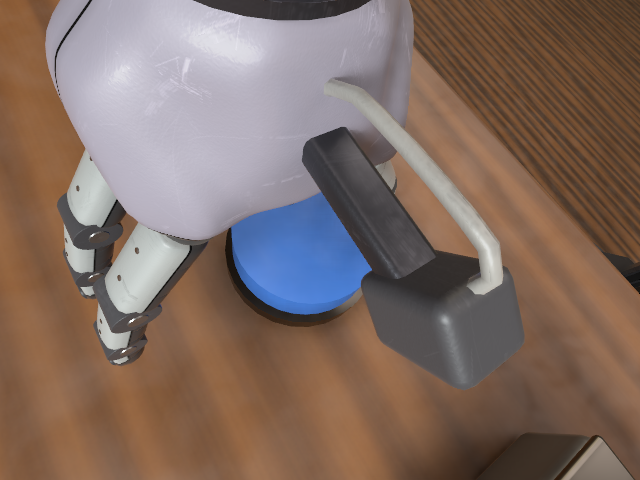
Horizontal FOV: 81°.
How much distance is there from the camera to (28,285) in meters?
0.238

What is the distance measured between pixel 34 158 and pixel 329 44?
0.300 meters

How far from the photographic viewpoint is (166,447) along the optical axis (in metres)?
0.215

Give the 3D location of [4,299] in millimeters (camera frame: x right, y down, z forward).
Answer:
(-197, 37, 232)

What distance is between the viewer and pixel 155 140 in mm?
75

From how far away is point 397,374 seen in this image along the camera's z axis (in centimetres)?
25.8

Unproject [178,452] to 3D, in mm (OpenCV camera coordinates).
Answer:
(-82, 123, 215)

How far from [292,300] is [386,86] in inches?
6.05

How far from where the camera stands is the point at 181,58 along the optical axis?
0.064 m

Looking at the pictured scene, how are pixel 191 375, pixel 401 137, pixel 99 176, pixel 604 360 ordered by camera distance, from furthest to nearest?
pixel 604 360
pixel 191 375
pixel 99 176
pixel 401 137

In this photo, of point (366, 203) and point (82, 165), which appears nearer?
point (366, 203)

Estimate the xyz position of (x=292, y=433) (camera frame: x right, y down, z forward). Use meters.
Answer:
(-0.017, 0.120, 0.231)

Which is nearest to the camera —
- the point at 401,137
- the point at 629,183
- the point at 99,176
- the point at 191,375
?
the point at 401,137

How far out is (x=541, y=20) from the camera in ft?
6.489

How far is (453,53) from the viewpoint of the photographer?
171.2 cm

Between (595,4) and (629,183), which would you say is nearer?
(629,183)

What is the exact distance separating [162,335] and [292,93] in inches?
8.49

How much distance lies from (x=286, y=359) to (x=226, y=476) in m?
0.073

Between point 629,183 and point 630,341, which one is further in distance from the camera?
point 629,183

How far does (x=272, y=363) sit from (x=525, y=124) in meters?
1.727

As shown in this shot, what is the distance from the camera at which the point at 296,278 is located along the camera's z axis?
22.6cm

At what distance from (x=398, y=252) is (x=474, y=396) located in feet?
0.778

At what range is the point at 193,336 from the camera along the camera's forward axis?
9.60 inches
